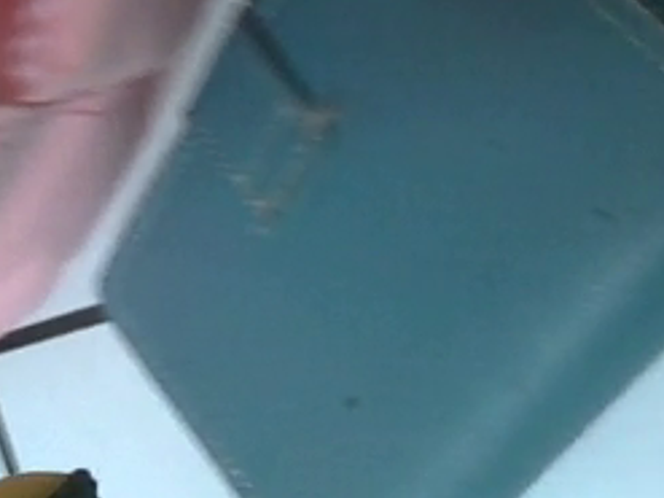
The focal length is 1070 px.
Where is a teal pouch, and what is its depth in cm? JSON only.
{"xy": [482, 203], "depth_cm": 14.7}
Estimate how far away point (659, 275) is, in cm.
13.8
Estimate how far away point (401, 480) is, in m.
0.159
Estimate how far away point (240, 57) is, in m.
0.163
